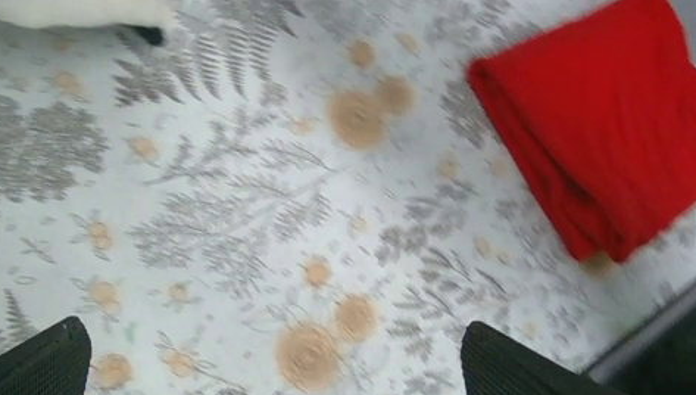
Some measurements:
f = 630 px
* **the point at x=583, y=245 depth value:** 0.50 meters.
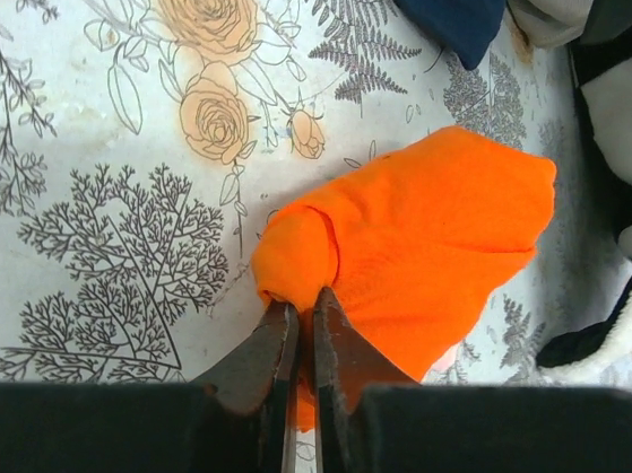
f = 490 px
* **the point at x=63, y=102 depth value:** 0.13 meters.
